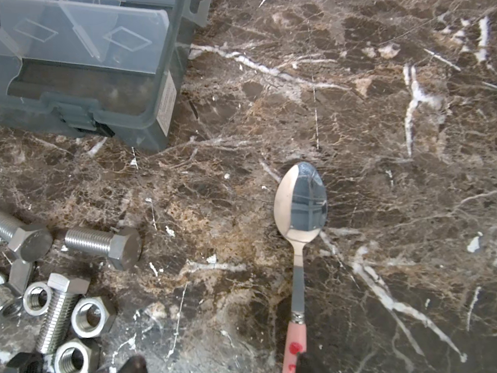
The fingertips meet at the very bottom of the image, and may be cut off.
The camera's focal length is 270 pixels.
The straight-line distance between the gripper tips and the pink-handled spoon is 11.4cm.
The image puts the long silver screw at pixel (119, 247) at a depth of 17.4cm.
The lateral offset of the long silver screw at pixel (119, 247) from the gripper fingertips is 6.4cm to the left.
